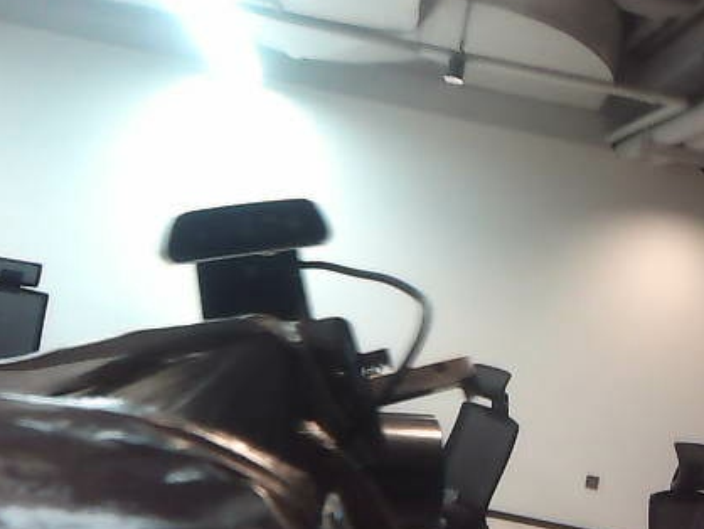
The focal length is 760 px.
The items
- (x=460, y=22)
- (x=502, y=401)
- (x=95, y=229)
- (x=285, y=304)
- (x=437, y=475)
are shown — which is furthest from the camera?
(x=95, y=229)

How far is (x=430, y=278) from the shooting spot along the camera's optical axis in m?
5.203

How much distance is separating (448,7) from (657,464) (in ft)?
10.899

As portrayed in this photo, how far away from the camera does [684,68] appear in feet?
13.603

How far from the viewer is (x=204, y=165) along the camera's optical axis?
16.860 ft

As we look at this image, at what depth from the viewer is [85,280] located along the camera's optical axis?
5.019 metres

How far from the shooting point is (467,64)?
4413mm

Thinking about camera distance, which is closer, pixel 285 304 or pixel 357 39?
pixel 285 304

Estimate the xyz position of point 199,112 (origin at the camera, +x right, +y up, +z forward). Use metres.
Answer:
(-1.029, 1.032, 5.164)

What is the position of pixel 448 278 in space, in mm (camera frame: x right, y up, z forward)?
(663, -98, 5209)

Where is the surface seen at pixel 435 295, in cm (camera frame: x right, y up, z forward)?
(56.8, -21.2, 519.9)

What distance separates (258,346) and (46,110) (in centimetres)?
537.0

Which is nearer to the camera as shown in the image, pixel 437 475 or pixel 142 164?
pixel 437 475

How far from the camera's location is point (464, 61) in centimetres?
434.7

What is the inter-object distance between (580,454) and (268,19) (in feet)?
11.265

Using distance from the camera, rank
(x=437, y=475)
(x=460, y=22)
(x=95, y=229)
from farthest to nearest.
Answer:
(x=95, y=229)
(x=460, y=22)
(x=437, y=475)

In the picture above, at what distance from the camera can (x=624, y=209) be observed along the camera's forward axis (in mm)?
5319

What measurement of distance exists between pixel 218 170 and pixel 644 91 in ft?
8.998

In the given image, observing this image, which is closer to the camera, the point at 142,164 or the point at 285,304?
the point at 285,304

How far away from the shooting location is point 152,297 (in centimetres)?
502.9

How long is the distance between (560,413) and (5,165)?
400.2cm

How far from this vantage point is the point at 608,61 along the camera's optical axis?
168.14 inches

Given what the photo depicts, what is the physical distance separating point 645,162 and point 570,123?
597mm
